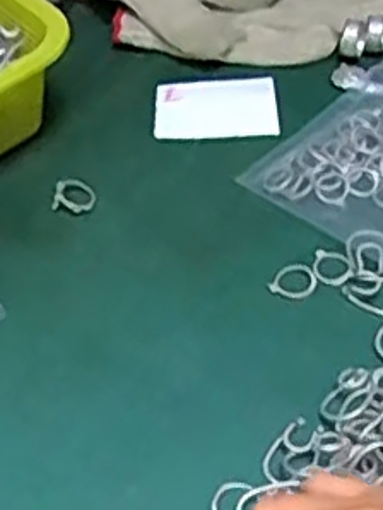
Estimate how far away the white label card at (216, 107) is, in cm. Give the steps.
Edges: (154, 113), (277, 106)
Real size ≈ 7.6 cm
Size in pixels = √((277 - 154)² + (113 - 106)²) = 123 px
Focal length ≈ 950 px
Distance = focal length × real size / size in pixels = 950 × 7.6 / 123 = 58.7 cm
